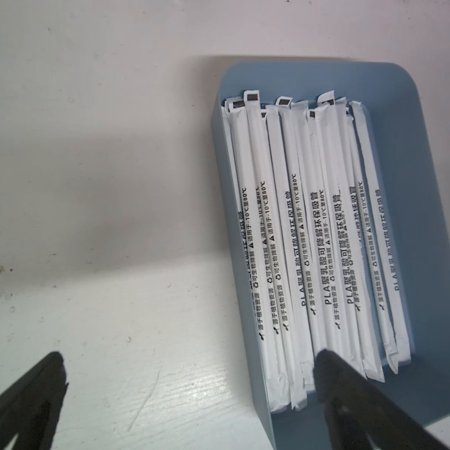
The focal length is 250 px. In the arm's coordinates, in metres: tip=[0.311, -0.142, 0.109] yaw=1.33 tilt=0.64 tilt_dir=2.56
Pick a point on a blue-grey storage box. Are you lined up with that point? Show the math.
Blue-grey storage box: pixel (431, 388)
Going straight down, the gripper lands at: (165, 310)
Error right in the image ≈ 0.226 m
Error up in the image ≈ -0.067 m
Image right, in the arm's axes = (cos(yaw), sin(yaw)) = (cos(1.33), sin(1.33)) = (0.238, 0.971)
Image up, in the arm's axes = (-sin(yaw), cos(yaw)) = (-0.971, 0.238)
Move = error right × image right + error up × image up = 0.226 × (0.238, 0.971) + (-0.067) × (-0.971, 0.238) = (0.119, 0.204) m
Goal = tip + move = (0.311, -0.142) + (0.119, 0.204) = (0.430, 0.062) m
Length of the move = √(0.119² + 0.204²) = 0.236 m
Lined up (within 0.02 m)? 0.236 ≥ 0.02, so no
